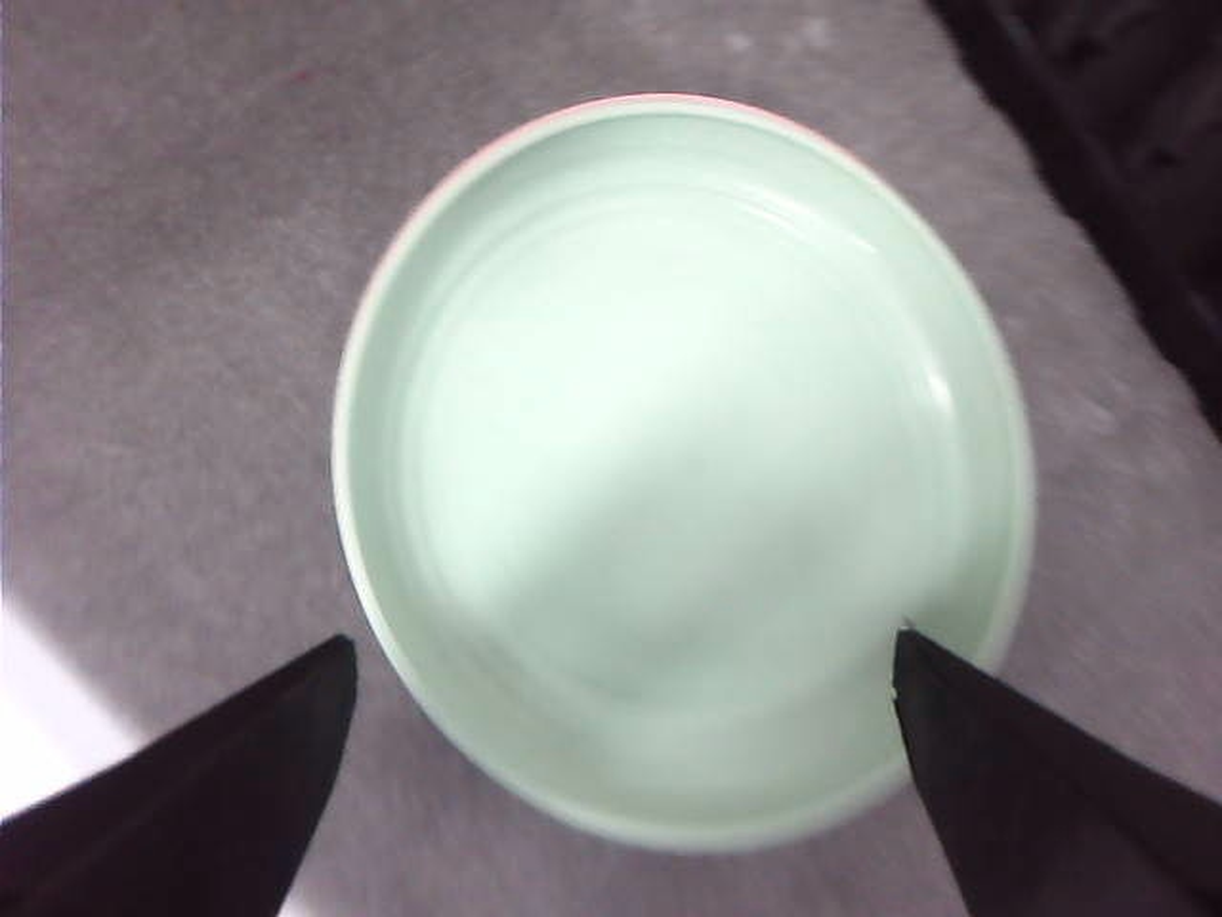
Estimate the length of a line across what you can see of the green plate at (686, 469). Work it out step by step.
True size ≈ 20.1 cm
Edge pixels: (462, 749), (896, 194)
Apparent size = √((896 - 462)² + (749 - 194)²) = 705 px
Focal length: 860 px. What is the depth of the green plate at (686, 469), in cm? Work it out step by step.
Depth = focal length · true size / apparent size = 860 · 20.1 / 705 = 24.5 cm
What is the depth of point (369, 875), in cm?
23.4
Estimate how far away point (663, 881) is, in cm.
25.6
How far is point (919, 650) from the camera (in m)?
0.114
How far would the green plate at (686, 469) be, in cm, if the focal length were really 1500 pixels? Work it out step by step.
Depth = focal length · true size / apparent size = 1500 · 20.1 / 705 = 42.8 cm
